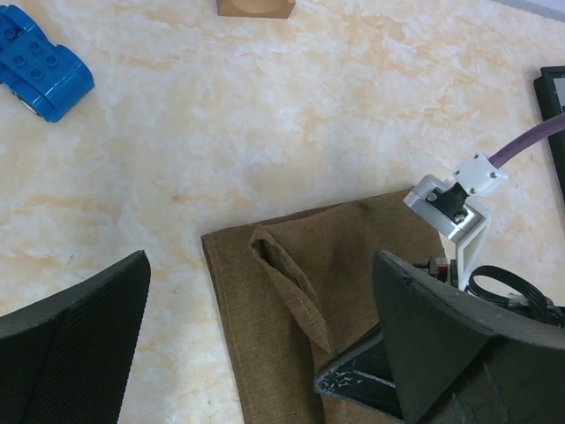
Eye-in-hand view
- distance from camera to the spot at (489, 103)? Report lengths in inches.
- 18.7 inches
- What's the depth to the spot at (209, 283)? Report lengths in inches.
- 13.3 inches
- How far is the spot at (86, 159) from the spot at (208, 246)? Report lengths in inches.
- 5.1 inches
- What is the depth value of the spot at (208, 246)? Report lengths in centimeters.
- 33.5 centimeters
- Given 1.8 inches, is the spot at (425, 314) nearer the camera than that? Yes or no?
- no
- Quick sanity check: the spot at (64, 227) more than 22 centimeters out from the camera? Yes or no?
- yes
